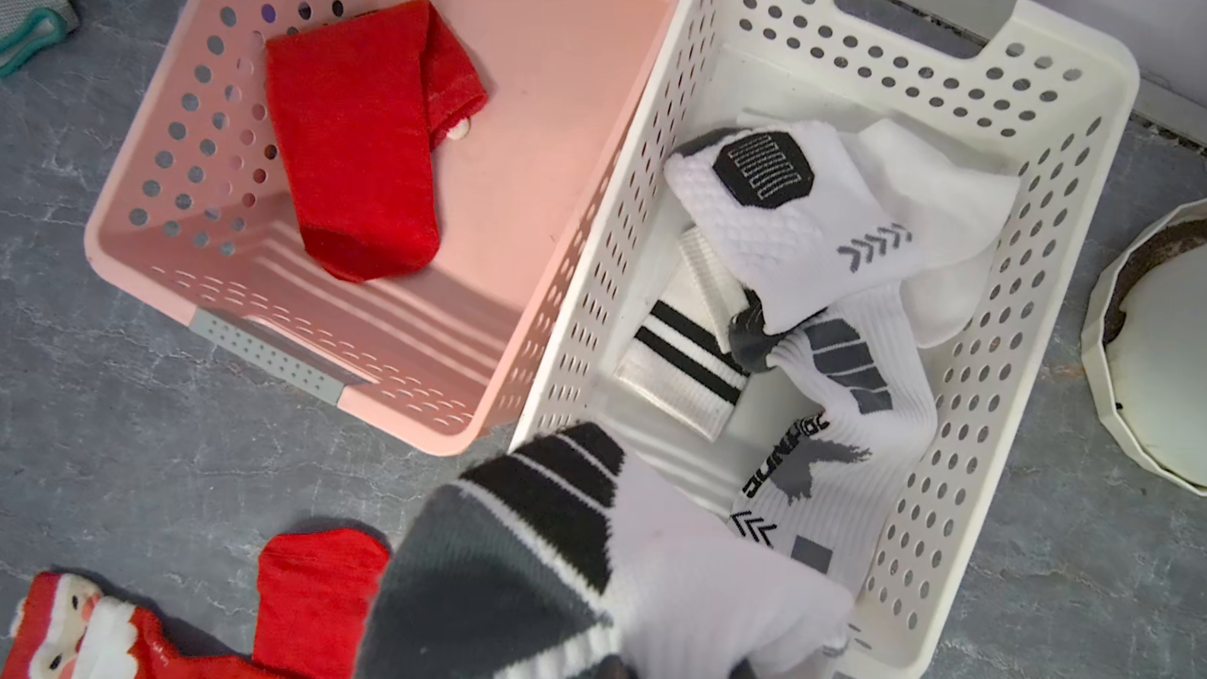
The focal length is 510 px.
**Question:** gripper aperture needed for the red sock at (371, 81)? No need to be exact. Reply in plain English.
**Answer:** I'd say 10 centimeters.

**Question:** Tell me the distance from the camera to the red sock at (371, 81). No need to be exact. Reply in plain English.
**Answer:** Roughly 29 centimeters.

